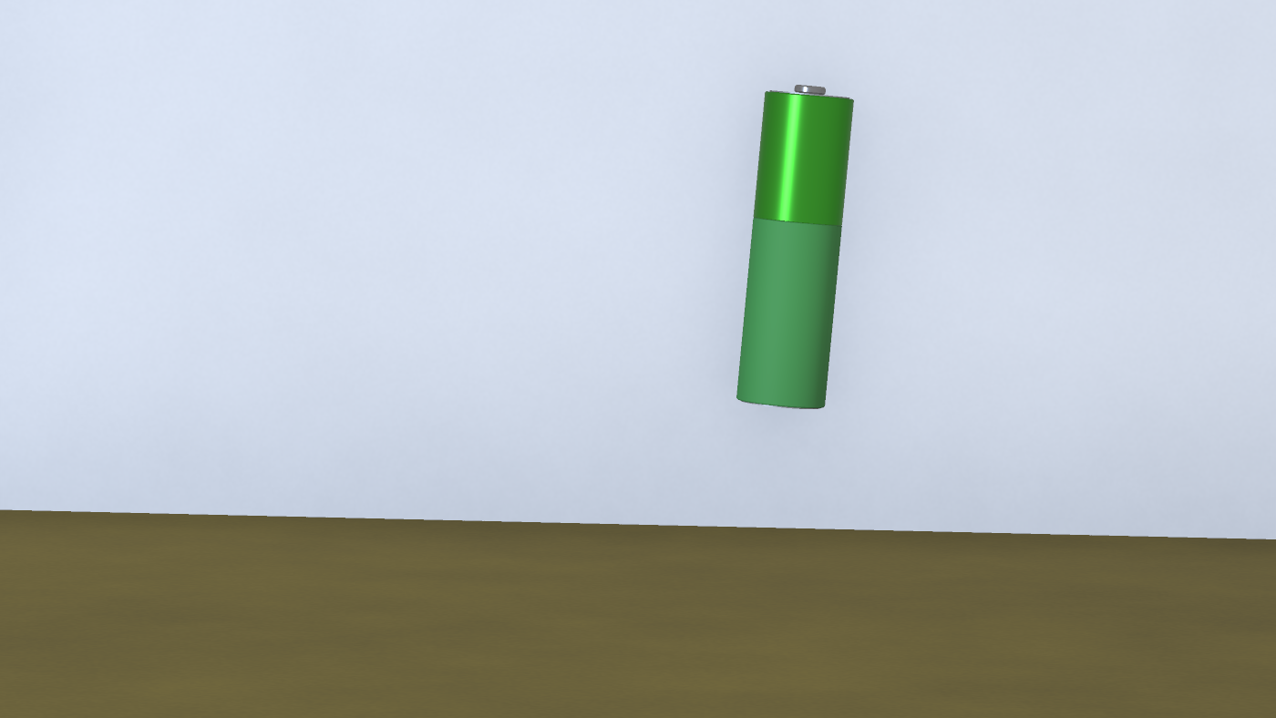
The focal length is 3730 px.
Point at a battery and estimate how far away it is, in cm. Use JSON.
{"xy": [795, 248], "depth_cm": 59.1}
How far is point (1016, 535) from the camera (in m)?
0.606
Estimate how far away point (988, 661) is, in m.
0.467
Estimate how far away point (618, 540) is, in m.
0.585
